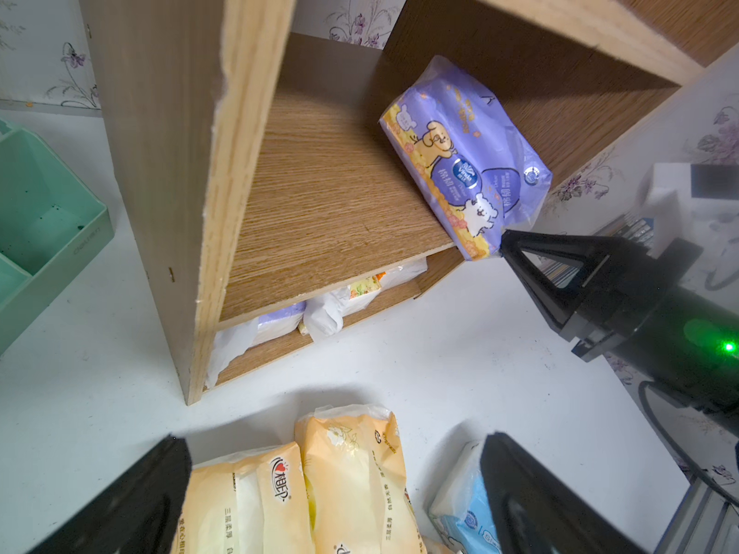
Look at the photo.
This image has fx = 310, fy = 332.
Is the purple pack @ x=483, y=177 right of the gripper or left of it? right
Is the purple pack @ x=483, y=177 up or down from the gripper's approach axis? up
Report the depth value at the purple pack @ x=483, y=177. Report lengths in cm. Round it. 24
